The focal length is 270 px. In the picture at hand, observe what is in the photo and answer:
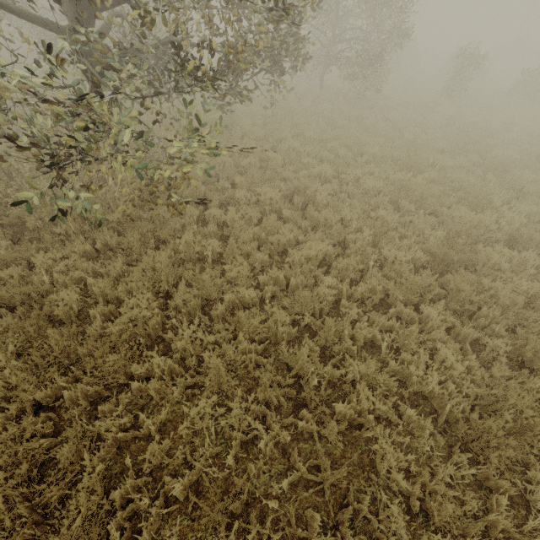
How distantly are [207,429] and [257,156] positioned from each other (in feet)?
25.4

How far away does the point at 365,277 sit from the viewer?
205 inches

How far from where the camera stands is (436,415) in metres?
3.36

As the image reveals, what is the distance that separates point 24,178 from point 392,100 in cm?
1893

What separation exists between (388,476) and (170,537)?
235 centimetres

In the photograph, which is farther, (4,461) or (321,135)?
(321,135)

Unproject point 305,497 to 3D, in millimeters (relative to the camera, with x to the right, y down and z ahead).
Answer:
(397, 2515, 2986)

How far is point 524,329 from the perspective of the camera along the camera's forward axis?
13.8ft

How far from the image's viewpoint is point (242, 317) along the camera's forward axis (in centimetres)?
414

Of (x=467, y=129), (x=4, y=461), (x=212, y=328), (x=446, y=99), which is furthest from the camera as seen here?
(x=446, y=99)

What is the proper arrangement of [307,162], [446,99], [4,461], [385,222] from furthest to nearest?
1. [446,99]
2. [307,162]
3. [385,222]
4. [4,461]

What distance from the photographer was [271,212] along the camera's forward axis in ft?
21.8

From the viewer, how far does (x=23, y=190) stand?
22.0ft

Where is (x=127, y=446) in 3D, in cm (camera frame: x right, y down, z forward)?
(-171, 213, 325)

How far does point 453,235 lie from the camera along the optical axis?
20.7 ft

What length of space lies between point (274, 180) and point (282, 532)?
292 inches

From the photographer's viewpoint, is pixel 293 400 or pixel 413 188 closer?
pixel 293 400

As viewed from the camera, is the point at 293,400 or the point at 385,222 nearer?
the point at 293,400

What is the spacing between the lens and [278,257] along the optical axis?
584 cm

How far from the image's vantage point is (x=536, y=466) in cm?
320

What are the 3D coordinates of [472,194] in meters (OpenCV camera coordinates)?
(5.75, -2.15, 7.68)

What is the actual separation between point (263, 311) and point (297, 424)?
1.70 metres

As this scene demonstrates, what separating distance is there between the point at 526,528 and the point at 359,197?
6661 mm
